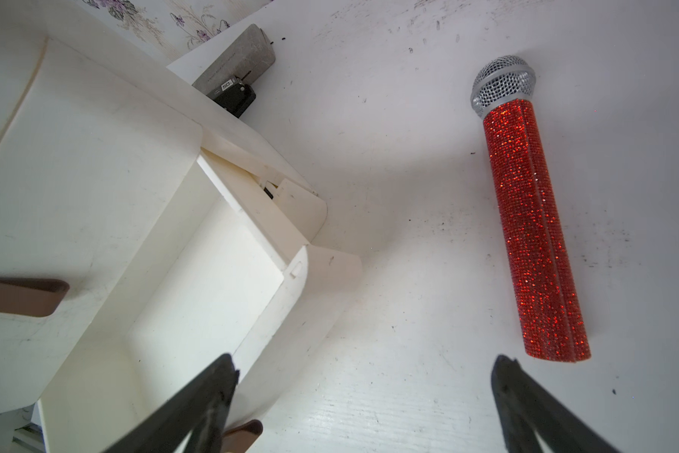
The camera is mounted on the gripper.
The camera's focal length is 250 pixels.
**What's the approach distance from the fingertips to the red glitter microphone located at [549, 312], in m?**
Around 0.072 m to go.

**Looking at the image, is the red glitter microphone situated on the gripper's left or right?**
Right for the red glitter microphone.

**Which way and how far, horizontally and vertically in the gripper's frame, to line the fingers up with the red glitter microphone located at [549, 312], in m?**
It's 0.132 m to the right and 0.042 m down in the gripper's frame.

